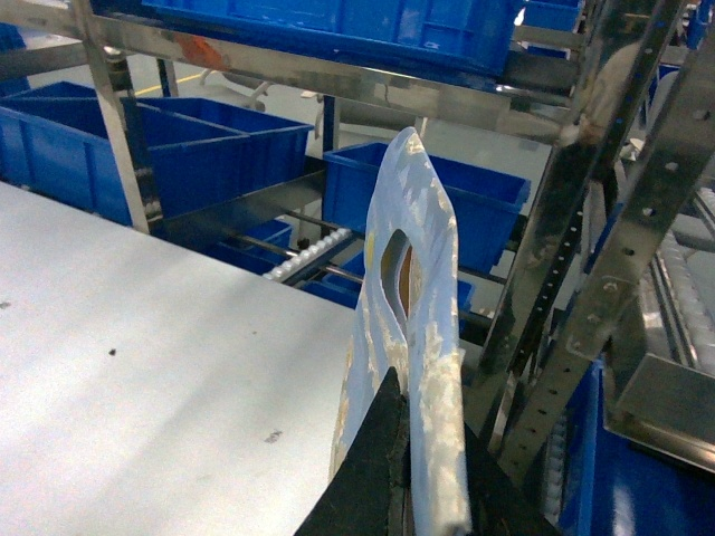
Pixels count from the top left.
Q1. Compute the depth of point 692,66 in camera coordinates.
[A] 0.603 m
[B] 0.242 m
[C] 0.382 m
A1. C

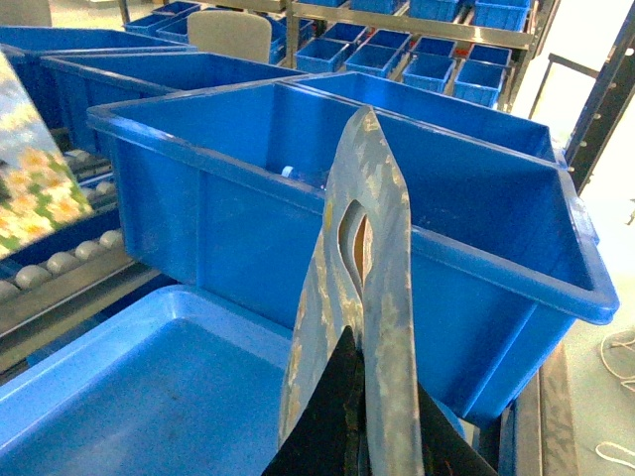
Q2. Compute the depth of the bag near 30,189 in camera coordinates.
[A] 0.125 m
[B] 0.186 m
[C] 0.084 m
[D] 0.276 m
A2. D

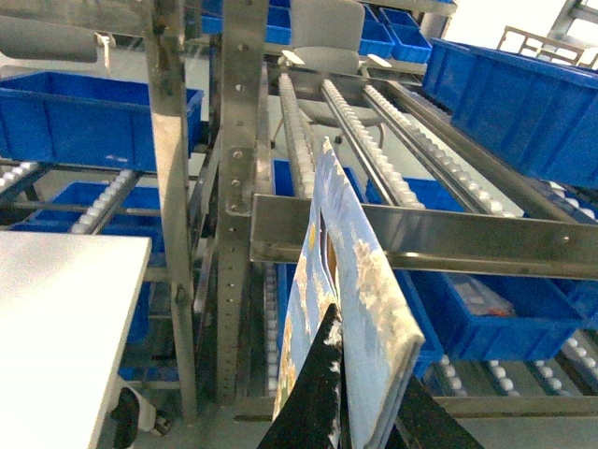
Q3. Compute the depth of point 516,186 in camera coordinates.
[A] 0.654 m
[B] 0.384 m
A3. A

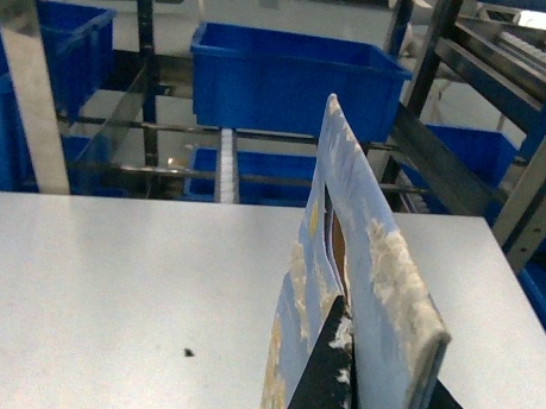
Q4. Compute the depth of the table near 95,303 in camera coordinates.
[A] 0.058 m
[B] 0.121 m
[C] 0.525 m
[D] 0.251 m
A4. C

